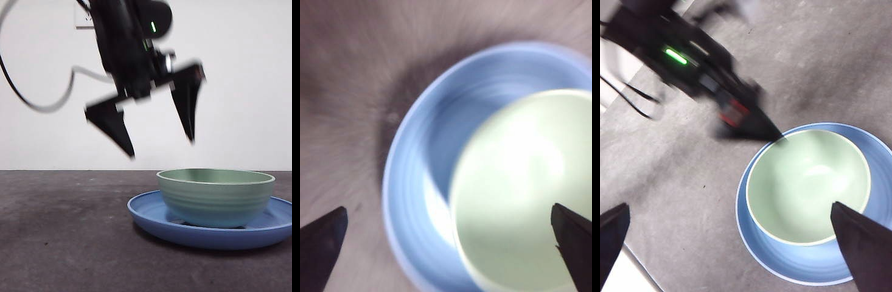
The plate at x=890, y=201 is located 9.6 inches from the end effector's fingertips.
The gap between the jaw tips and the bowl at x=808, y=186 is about 9.8 inches.
